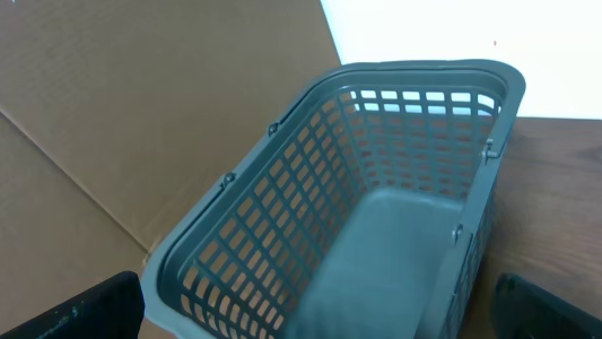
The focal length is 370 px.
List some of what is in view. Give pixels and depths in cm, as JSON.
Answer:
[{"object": "grey basket", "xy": [289, 219], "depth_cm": 54.1}]

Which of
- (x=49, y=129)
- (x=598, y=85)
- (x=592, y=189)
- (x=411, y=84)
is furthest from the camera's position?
(x=598, y=85)

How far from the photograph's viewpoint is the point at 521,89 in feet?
1.26

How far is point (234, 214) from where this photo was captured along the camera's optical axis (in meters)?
0.45

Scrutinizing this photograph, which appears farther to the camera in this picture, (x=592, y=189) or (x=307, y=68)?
(x=307, y=68)

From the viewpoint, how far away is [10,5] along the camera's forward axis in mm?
386

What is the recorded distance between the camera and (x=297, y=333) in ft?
1.84

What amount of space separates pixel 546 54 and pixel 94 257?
2.610 feet

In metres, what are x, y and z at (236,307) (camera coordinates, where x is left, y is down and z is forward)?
(0.087, 0.188, 0.503)

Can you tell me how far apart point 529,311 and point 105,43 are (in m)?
0.52

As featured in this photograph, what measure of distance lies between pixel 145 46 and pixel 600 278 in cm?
68.5

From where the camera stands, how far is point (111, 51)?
0.47 metres

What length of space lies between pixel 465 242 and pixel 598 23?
539 mm

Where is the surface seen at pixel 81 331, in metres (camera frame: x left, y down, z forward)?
(0.044, 0.033, 0.076)

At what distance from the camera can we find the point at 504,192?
624 millimetres

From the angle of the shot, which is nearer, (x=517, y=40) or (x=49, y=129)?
(x=49, y=129)

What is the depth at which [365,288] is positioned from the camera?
0.57 metres

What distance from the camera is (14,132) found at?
0.40m
